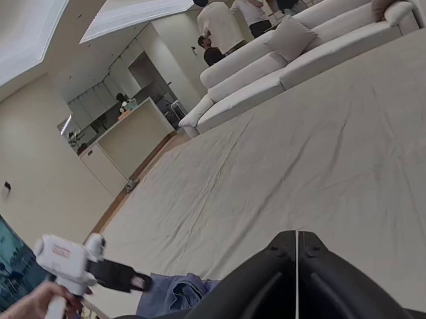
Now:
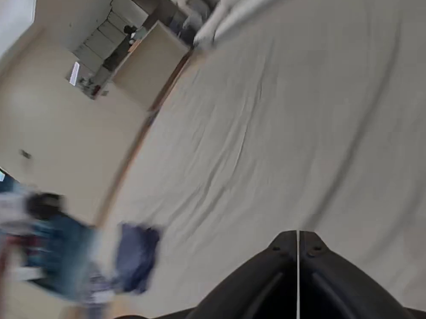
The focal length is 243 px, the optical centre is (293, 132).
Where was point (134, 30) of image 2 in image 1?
[125, 99]
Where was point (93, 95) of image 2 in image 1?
[78, 151]
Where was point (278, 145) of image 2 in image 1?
[223, 210]
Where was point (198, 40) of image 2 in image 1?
[182, 124]
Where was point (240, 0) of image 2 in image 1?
[224, 96]
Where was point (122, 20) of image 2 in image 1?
[116, 86]
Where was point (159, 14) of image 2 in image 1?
[151, 90]
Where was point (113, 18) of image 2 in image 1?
[108, 82]
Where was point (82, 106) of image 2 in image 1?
[67, 158]
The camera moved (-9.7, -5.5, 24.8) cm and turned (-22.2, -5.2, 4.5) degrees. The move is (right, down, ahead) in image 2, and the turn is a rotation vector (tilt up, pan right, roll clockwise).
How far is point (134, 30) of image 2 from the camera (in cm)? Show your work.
In image 1: (125, 99)
Lens distortion: too large to triangulate
Depth ≈ 472.5 cm
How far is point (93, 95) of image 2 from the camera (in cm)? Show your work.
In image 1: (78, 151)
Lens distortion: too large to triangulate
Depth ≈ 269.1 cm
